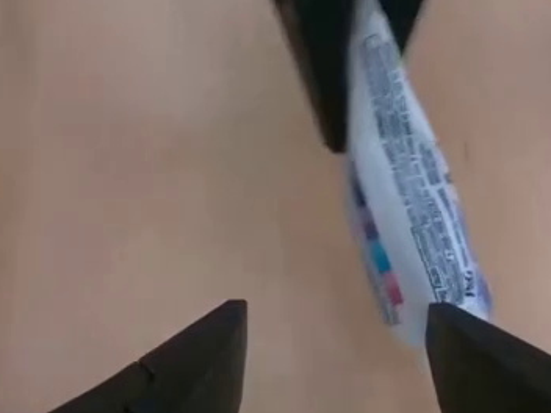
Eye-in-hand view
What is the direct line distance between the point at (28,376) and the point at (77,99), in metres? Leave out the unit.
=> 0.088
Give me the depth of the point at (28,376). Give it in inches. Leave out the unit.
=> 5.4
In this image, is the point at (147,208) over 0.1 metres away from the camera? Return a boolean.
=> True
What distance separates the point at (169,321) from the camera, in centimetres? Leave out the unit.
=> 14.5
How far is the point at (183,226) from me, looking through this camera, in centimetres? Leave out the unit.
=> 15.7
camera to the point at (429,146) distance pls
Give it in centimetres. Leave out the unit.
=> 11.5
